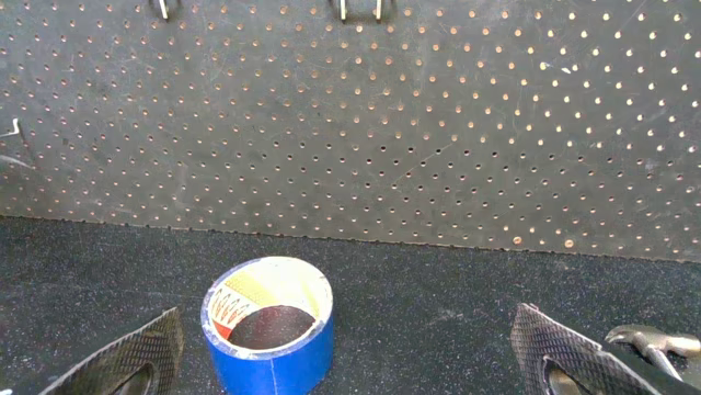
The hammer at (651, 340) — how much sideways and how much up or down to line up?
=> Right 21.8 centimetres, down 13.8 centimetres
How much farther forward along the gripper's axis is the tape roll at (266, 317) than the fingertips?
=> Approximately 13.9 centimetres
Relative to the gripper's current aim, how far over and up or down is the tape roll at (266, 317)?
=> Left 7.0 centimetres, down 15.0 centimetres
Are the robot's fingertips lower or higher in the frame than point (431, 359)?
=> Higher
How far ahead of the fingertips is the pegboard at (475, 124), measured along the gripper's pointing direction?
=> Approximately 24.2 centimetres
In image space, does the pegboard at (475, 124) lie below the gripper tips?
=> No
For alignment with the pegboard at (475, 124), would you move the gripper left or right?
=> Right
